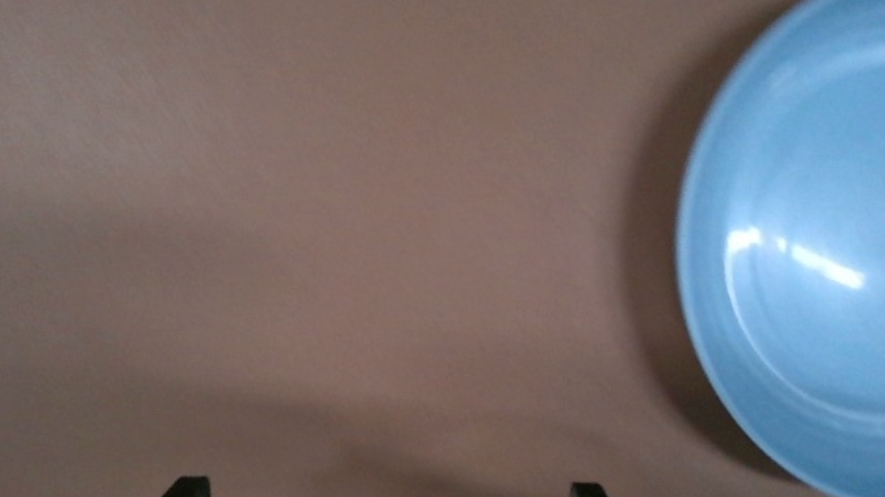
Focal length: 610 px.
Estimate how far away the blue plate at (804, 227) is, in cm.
21.7
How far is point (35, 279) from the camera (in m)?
0.226
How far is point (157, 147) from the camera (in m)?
0.225
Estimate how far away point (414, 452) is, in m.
0.236
